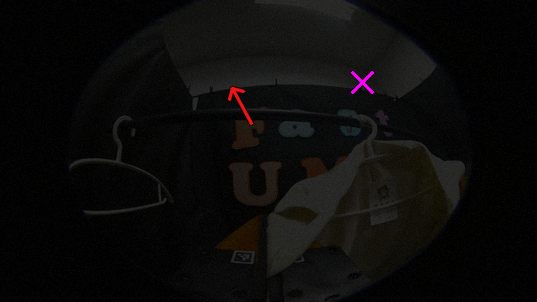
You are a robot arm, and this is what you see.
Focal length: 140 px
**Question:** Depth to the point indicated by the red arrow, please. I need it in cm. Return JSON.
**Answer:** {"estimate_cm": 99.0}

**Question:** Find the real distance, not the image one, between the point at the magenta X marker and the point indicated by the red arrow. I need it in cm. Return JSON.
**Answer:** {"estimate_cm": 205.4}

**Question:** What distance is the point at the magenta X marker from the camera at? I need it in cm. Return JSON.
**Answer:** {"estimate_cm": 150.8}

